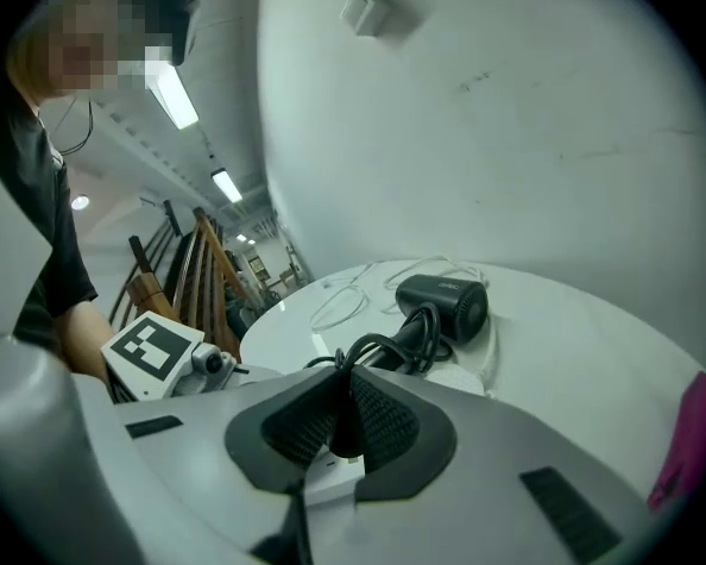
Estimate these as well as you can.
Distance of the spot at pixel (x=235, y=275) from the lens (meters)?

2.61 m

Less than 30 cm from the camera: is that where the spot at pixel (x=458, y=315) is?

yes

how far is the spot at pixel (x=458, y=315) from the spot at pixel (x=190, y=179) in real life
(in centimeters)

318 cm

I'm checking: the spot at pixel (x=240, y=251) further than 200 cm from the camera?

yes

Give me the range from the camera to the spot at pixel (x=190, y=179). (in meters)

1.72 m

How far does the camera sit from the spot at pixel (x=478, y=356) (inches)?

7 in

